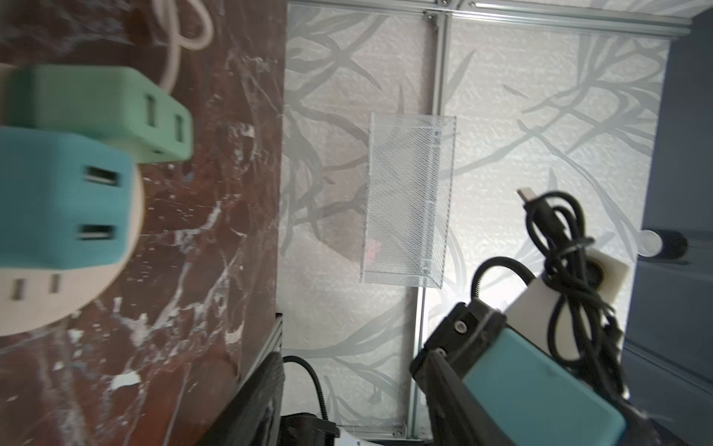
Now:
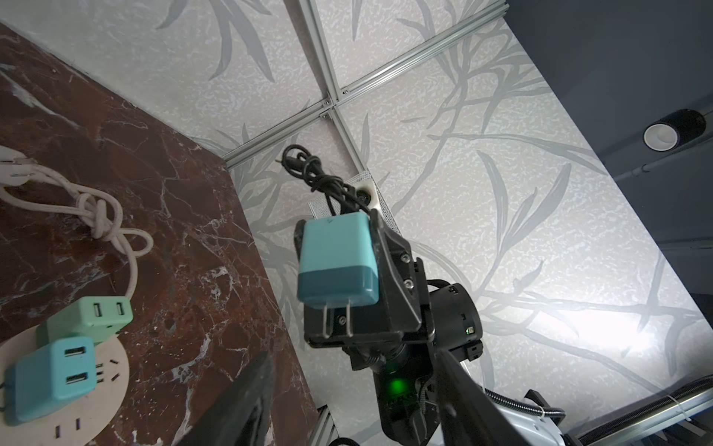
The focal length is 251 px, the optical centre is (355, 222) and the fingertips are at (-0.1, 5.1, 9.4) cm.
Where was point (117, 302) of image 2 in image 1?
[176, 115]
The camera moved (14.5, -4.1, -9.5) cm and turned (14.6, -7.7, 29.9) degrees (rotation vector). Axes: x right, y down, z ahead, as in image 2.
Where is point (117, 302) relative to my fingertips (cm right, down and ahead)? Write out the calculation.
Same point in image 1: (176, 115)
Lens distortion: small
With the camera's turn undone = (176, 115) rotated by (-14.6, 7.7, -29.9) degrees = (215, 269)
Disparity in x = 215 − 117 = 98 px
Pixels from centre = 215 − 355 = -140 px
Depth = (focal length × move right − pixels from centre × move ahead) / disparity = (251 × 14.5 − (-140) × (-9.5)) / 98 = (3639.5 − 1330) / 98 = 2309.5 / 98 = 23.6 cm
Right of the camera ≈ -22.5 cm
Down from the camera ≈ 7.1 cm
From the fingertips = (right, down, depth) − fingertips = (-22.5, 7.1, 23.6) − (-0.1, 5.1, 9.4) = (-22.4, 2.0, 14.2) cm
Between the fingers? no
